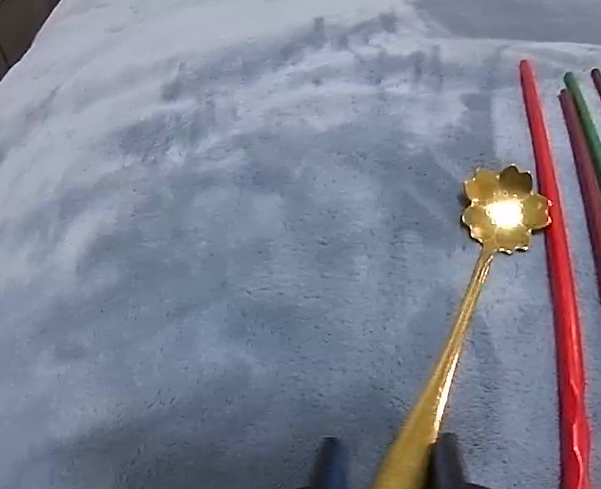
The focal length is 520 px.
I'd like the distance from the camera to point (260, 12). Give it in centimeters. No need to be exact. Don't use digits. twenty-four centimetres
What's the 3D distance point (99, 54) to point (342, 8) (centimeters)? No need to be exact. Don't use digits. twelve centimetres
depth of point (388, 361)
Give it in centimeters. No need to be exact. Don't use digits. thirteen centimetres
So is point (29, 461) further from the camera than 20 centimetres, would you say? Answer yes or no. no
Depth estimate for point (310, 224), please. Give it in centimeters. No need to be exact. Don't use digits. sixteen centimetres
